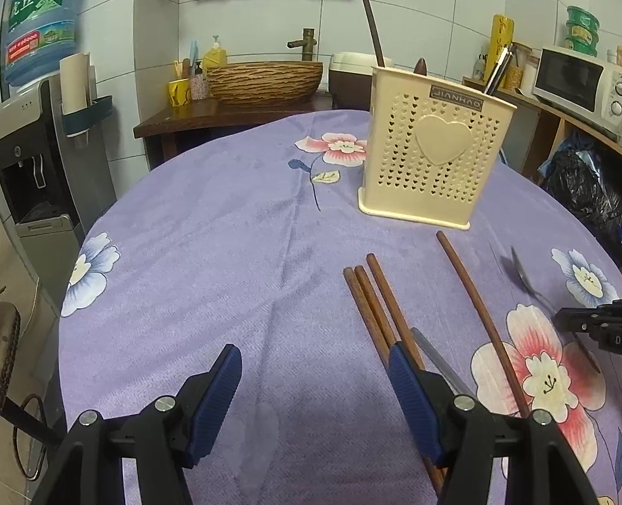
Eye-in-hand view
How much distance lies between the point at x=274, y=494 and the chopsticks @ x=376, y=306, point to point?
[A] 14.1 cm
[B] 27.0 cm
[A]
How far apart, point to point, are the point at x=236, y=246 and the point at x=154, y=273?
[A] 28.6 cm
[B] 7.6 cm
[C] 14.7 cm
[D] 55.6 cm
[B]
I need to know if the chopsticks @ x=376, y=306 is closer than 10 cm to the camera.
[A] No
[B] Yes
[A]
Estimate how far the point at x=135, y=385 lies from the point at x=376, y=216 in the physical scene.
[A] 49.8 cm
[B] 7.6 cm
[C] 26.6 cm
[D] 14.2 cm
[C]
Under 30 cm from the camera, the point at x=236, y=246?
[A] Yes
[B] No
[A]
